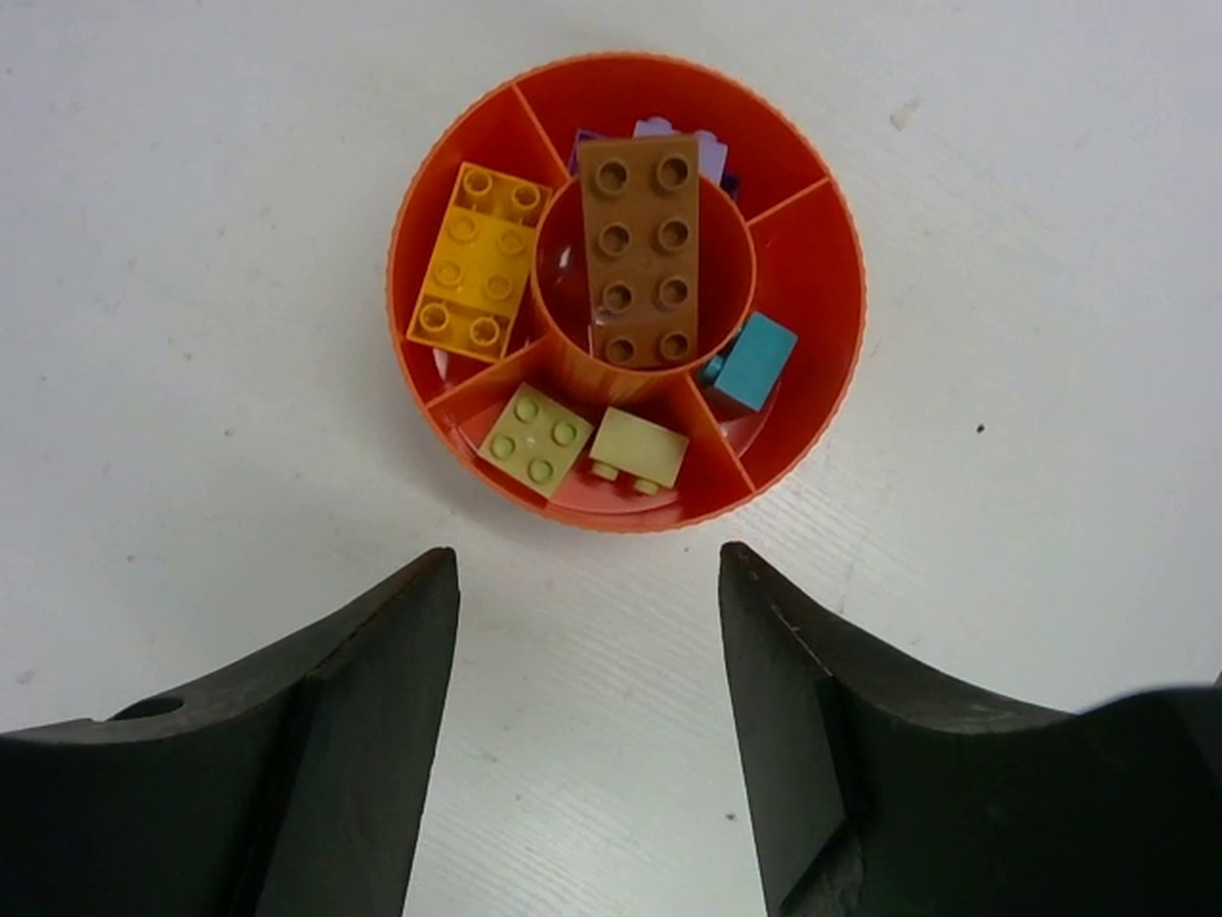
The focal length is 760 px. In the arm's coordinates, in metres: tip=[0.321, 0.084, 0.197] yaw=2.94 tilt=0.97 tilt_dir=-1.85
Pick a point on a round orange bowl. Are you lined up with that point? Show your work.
Round orange bowl: pixel (778, 247)
Going straight down, the gripper lands at: (558, 548)
Gap right in the picture ~ 0.079 m
Gap up in the picture ~ 0.109 m
Picture right, in the arm's axes = (cos(yaw), sin(yaw)) = (cos(2.94), sin(2.94)) = (-0.980, 0.200)
Picture up, in the arm's axes = (-sin(yaw), cos(yaw)) = (-0.200, -0.980)
Move = gap right * picture right + gap up * picture up = 0.079 * (-0.980, 0.200) + 0.109 * (-0.200, -0.980) = (-0.099, -0.091) m
Goal = tip + move = (0.321, 0.084) + (-0.099, -0.091) = (0.222, -0.007) m
Distance to move = sqrt((-0.099)**2 + (-0.091)**2) = 0.134 m
Lined up (within 0.02 m)? 0.134 >= 0.02, so no
